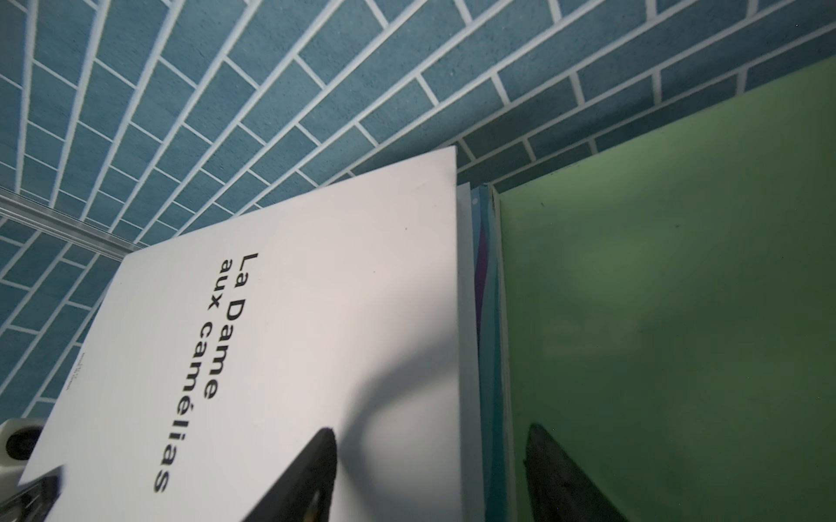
**Question:** 10 mm forward along the gripper axis — would that still leave it short of the shelf board at pixel column 655, row 316?
**Answer:** yep

**Question:** What two moves in the plane at right angles to the fingers would put the TCP in line with the shelf board at pixel column 655, row 316, in mm? A rough figure will do. Use signs: + is right and down.
**Answer:** [+86, -26]

